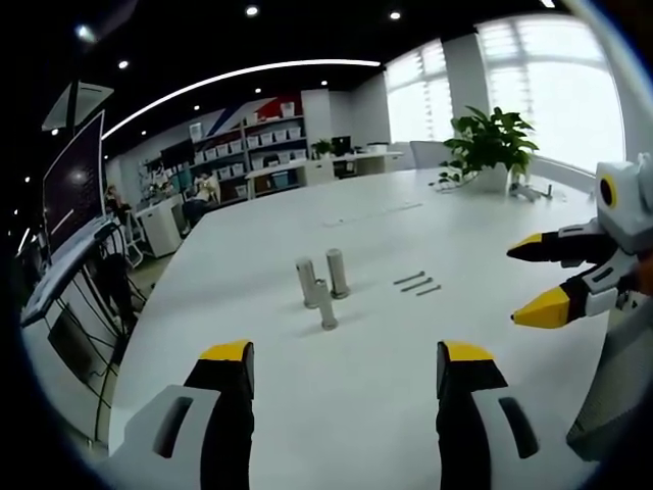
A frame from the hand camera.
(1) depth of the surface at 278,196 relative to the metal pins at 324,304, how much more
Tell me briefly.
Solution: About 73.9 centimeters further away.
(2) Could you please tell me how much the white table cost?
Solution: I can't tell from the photo.
(3) How far back from the lens is the surface at 247,303? Tell me briefly.
Solution: The depth is 29.3 centimeters.
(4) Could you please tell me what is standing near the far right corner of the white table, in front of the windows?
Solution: It is a leafy green plant in a white pot.
(5) How far is the surface at 295,401 from where the picture was taken? Tell me briefly.
Solution: 15.8 centimeters.
(6) Estimate the camera's range to the surface at 467,178. Tell me briefly.
Solution: Its depth is about 72.3 centimeters.
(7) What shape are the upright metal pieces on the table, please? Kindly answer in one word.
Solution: Cylindrical
